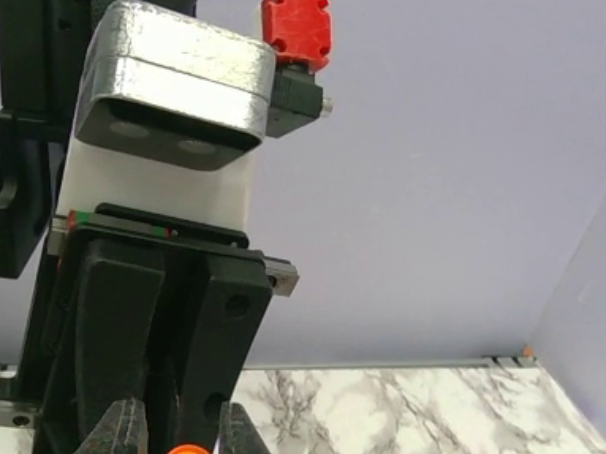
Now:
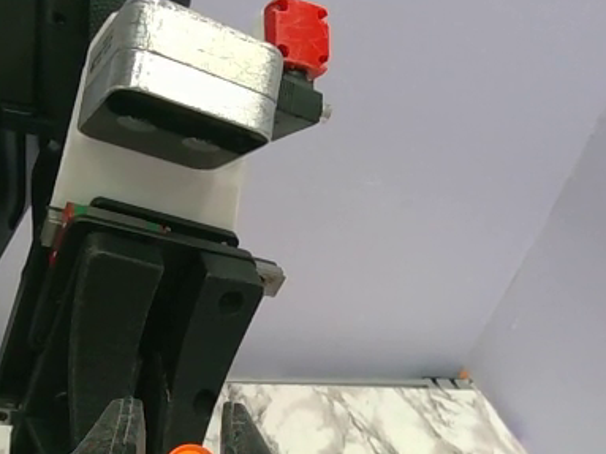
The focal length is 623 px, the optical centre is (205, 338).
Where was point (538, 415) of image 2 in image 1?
out of view
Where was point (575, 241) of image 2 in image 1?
out of view
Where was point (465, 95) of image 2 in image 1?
[515, 56]
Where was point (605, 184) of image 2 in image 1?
out of view
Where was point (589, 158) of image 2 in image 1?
out of view
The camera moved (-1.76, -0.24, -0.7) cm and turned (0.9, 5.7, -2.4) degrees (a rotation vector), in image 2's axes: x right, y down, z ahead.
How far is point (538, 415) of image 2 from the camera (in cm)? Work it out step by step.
Same point in image 1: out of view, so can't triangulate
Depth by eye ~ 74.8 cm
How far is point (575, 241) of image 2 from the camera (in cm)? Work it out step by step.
Same point in image 1: out of view, so can't triangulate
Depth by eye ~ 69.7 cm
